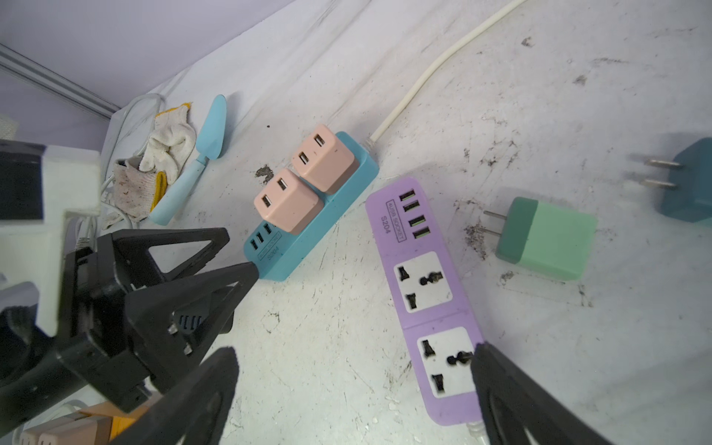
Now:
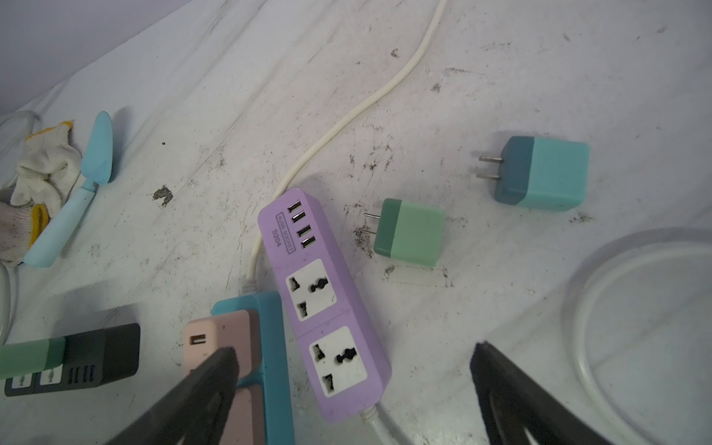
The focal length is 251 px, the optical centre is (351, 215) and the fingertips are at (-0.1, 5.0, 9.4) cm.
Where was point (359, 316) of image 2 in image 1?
[475, 320]
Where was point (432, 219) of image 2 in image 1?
[580, 225]
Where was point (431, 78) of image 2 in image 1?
[574, 69]
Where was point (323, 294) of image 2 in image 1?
[436, 288]
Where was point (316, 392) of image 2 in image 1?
[423, 390]
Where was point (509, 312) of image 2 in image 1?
[675, 350]
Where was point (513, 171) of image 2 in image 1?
[702, 179]
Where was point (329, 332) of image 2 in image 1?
[442, 330]
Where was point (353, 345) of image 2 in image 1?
[471, 349]
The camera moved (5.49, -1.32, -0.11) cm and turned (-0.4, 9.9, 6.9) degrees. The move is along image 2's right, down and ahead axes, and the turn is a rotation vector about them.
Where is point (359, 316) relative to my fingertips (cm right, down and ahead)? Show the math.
Same point in image 1: (475, 320)
Lens distortion: small
Corrected for the turn = (475, 320) rotated by (0.4, -9.9, -6.9) degrees = (435, 299)
Shift in x = 435 − 359 = 76 px
Pixels from centre = 435 − 351 = 84 px
Depth = (focal length × move right − pixels from centre × move ahead) / shift = (251 × 5.49 − 84 × (-0.11)) / 76 = (1377.99 − (-9.24)) / 76 = 1387.23 / 76 = 18.3 cm
Right of the camera ≈ 0.6 cm
Down from the camera ≈ 7.0 cm
From the fingertips = (right, down, depth) − fingertips = (0.6, 7.0, 18.3) − (-0.1, 5.0, 9.4) = (0.7, 2.0, 8.9) cm
If I closed now, would that point be between the fingertips? no
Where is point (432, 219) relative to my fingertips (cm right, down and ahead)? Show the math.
Same point in image 1: (580, 225)
Lens distortion: small
Corrected for the turn = (580, 225) rotated by (0.4, -9.9, -6.9) degrees = (510, 200)
Shift in x = 510 − 432 = 78 px
Pixels from centre = 510 − 351 = 159 px
Depth = (focal length × move right − pixels from centre × move ahead) / shift = (251 × 5.49 − 159 × (-0.11)) / 78 = (1377.99 − (-17.49)) / 78 = 1395.48 / 78 = 17.9 cm
Right of the camera = (x − centre x) × depth / focal length = (432 − 351) × 17.9 / 251 = 5.8 cm
Down from the camera = (y − centre y) × depth / focal length = (219 − 215) × 17.9 / 251 = 0.3 cm
From the fingertips = (right, down, depth) − fingertips = (5.8, 0.3, 17.9) − (-0.1, 5.0, 9.4) = (5.9, -4.7, 8.5) cm
If I closed now, would that point be between the fingertips? no
